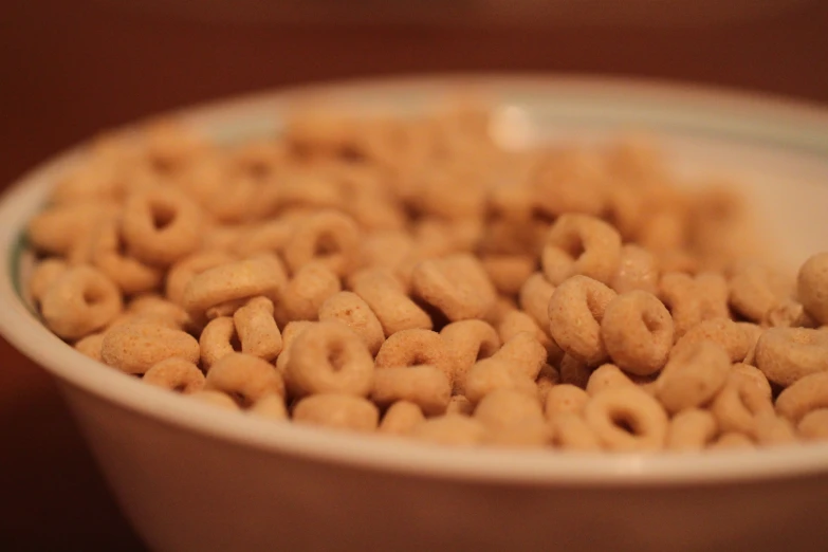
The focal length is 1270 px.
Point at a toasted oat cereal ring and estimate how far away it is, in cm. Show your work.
Position in the image: (234, 283)
Opposite edges: (182, 299), (283, 269)
Apparent span = √((283 - 182)² + (299 - 269)²) = 105 px
Actual span ≈ 1.4 cm
Distance = focal length × actual span / apparent span = 1270 × 1.4 / 105 = 16.9 cm
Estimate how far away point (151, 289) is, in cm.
18.2
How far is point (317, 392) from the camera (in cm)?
14.4
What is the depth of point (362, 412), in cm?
14.1
